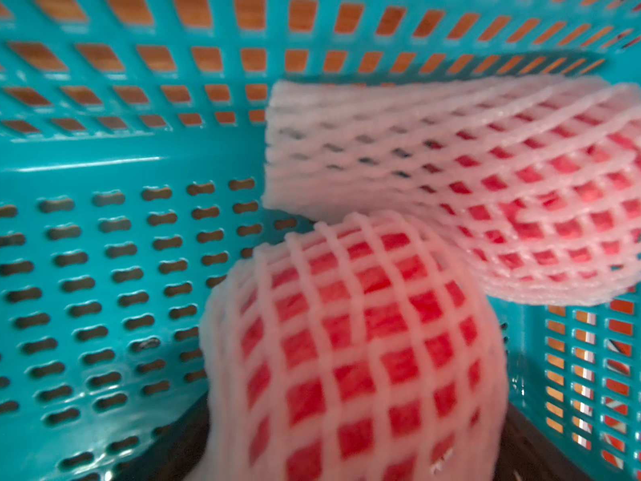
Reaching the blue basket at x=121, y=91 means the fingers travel seven centimetres left, nine centimetres up and two centimetres forward.
